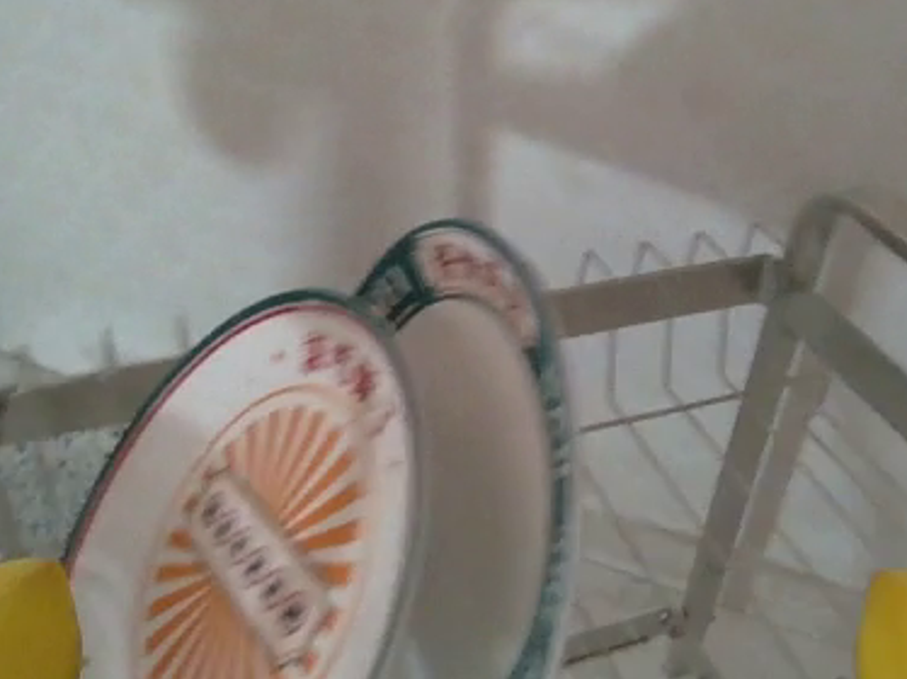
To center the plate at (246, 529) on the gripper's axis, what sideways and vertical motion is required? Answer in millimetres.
Left: 68mm, then down: 128mm
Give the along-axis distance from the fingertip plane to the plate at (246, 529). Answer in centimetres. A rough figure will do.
Approximately 16cm
